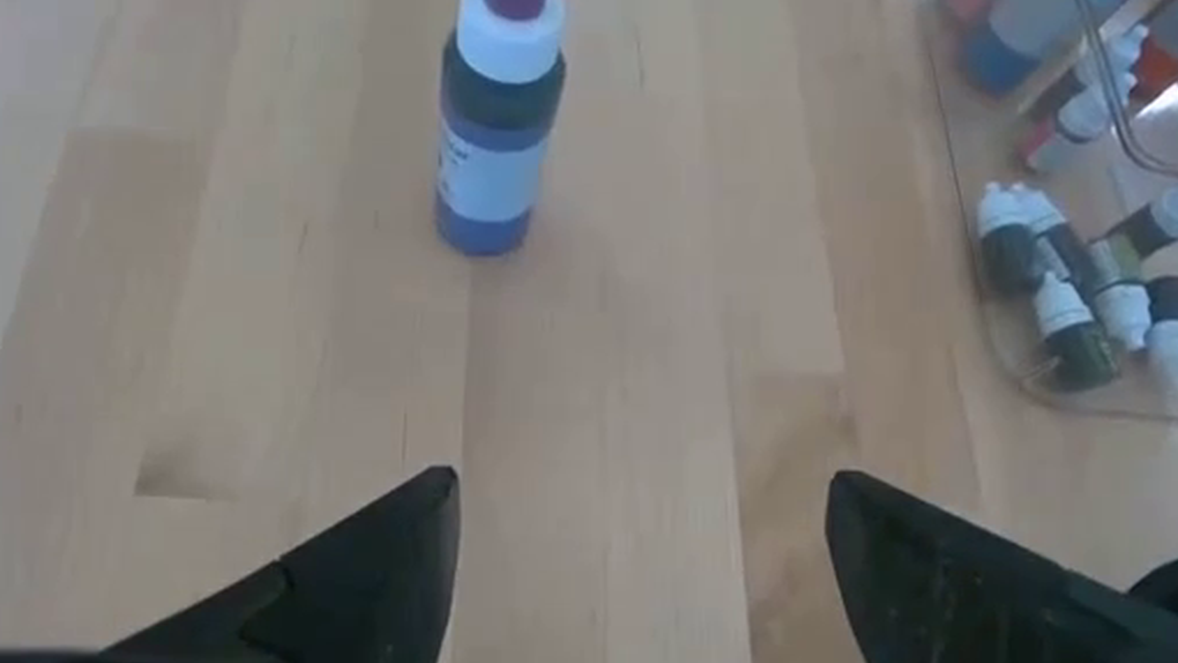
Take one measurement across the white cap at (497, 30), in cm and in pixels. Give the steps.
Actual size: about 2.7 cm
Edge pixels: (458, 29), (562, 33)
Apparent size = sqrt((562 - 458)^2 + (33 - 29)^2) = 104 px
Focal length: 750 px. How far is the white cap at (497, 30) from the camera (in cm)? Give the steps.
Distance from the camera = focal length * actual size / apparent size = 750 * 2.7 / 104 = 19.5 cm
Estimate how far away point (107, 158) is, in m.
0.25
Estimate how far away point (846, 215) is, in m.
0.30
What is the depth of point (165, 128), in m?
0.26
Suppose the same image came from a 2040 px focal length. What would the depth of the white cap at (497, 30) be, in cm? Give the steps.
Distance from the camera = focal length * actual size / apparent size = 2040 * 2.7 / 104 = 53.0 cm
